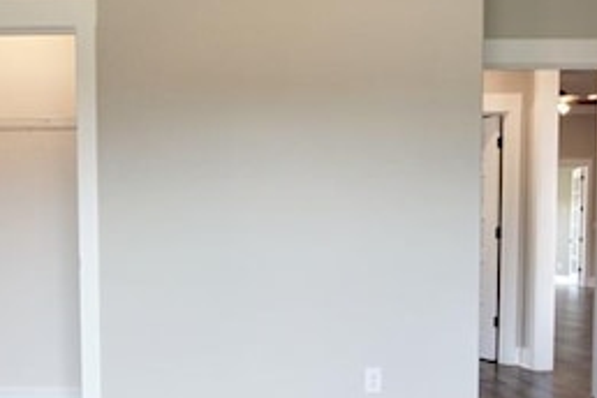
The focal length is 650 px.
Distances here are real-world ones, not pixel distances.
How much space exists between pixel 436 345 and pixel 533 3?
213 cm

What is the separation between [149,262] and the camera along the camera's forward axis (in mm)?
3094

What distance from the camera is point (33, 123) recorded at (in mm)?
3818

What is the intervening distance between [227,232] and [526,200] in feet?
10.8

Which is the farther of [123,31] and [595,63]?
[595,63]

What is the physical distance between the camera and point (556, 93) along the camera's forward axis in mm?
5642

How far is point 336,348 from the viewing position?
317 centimetres

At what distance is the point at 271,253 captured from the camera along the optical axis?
317 cm

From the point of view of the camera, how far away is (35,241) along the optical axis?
12.5 feet

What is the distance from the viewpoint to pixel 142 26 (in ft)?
10.4

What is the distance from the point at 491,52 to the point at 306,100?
1.35 m

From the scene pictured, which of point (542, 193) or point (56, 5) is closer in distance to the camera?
point (56, 5)

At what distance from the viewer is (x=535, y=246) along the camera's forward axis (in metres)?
5.51

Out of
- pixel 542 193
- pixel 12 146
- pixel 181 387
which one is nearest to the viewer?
pixel 181 387

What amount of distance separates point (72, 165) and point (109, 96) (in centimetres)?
91

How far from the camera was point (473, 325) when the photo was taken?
3252 millimetres

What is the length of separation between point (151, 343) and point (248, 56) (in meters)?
1.47

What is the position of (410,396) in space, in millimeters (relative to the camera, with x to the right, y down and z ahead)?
(544, 987, 3195)

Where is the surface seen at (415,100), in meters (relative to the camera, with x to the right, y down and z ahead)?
(0.54, -0.45, 3.29)

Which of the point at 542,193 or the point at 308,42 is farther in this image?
the point at 542,193

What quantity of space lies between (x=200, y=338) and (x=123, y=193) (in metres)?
0.80

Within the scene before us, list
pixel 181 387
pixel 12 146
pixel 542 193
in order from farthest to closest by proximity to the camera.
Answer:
pixel 542 193
pixel 12 146
pixel 181 387

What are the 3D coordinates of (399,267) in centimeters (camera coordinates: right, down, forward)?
(48, 35, 323)
